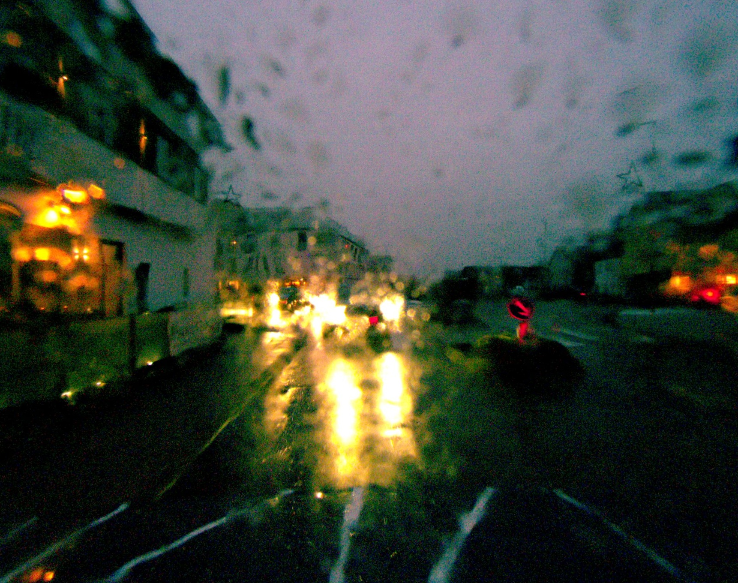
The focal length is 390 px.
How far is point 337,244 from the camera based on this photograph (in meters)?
51.9

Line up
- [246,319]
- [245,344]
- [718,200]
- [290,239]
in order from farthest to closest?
[290,239] > [718,200] > [246,319] > [245,344]

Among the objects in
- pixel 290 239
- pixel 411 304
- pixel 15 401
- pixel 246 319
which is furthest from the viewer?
pixel 290 239

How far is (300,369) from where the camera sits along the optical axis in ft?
27.4

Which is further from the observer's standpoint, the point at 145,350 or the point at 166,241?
the point at 166,241

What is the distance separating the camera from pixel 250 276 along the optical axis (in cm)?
5330

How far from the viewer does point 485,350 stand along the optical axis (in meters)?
7.24

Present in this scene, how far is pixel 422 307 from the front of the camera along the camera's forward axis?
25.5 meters

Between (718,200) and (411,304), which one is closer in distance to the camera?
(411,304)

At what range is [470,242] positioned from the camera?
730cm

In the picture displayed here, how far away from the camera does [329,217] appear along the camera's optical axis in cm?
5961

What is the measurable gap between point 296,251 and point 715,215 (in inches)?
1724

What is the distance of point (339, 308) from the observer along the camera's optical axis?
1162 cm

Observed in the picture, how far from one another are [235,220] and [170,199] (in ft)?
158

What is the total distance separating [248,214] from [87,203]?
49190 mm

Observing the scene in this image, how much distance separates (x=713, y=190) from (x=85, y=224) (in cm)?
5574

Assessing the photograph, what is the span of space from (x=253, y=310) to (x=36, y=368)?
1226 centimetres

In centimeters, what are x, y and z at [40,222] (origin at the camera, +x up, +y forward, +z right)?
(122, 671, -578)

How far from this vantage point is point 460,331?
13718 mm

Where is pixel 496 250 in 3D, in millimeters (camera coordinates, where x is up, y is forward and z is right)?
(746, 7121, 2303)

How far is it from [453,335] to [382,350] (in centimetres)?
315

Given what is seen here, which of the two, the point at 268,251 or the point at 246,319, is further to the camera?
the point at 268,251

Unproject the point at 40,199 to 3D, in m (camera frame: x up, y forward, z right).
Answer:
(1.60, 6.67, -5.76)
